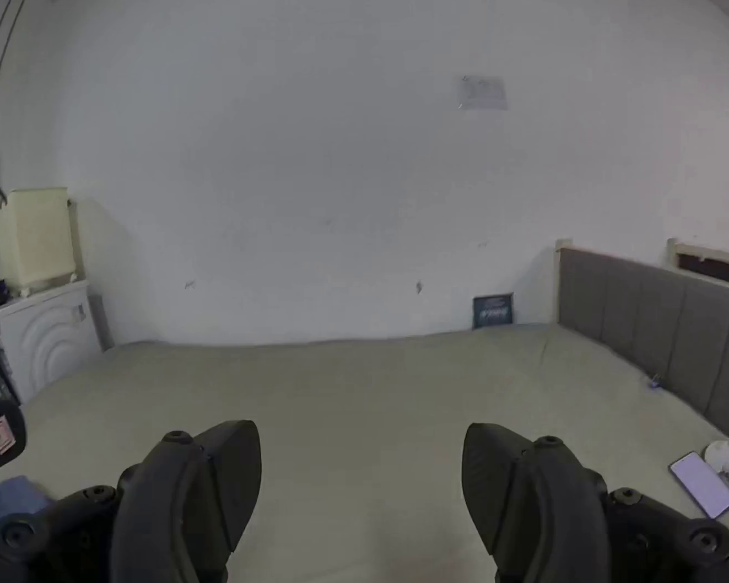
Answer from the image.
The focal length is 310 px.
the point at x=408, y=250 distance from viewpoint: 1.191 m
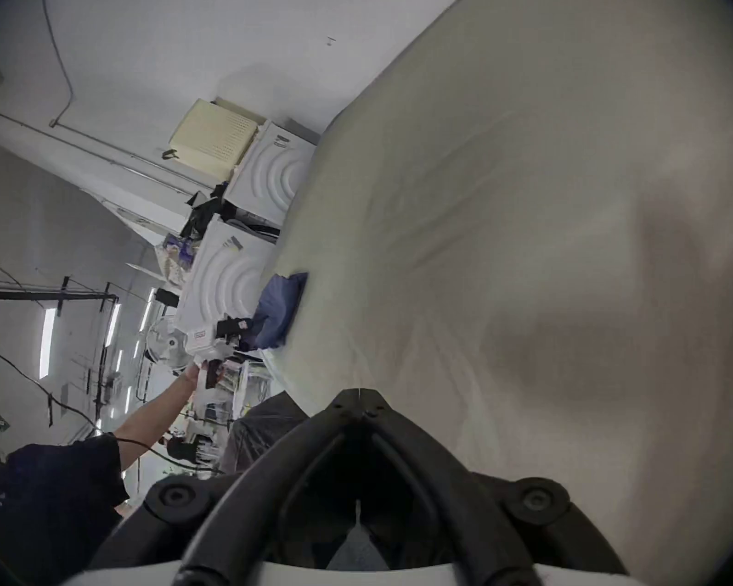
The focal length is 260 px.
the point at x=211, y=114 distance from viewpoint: 1.116 m
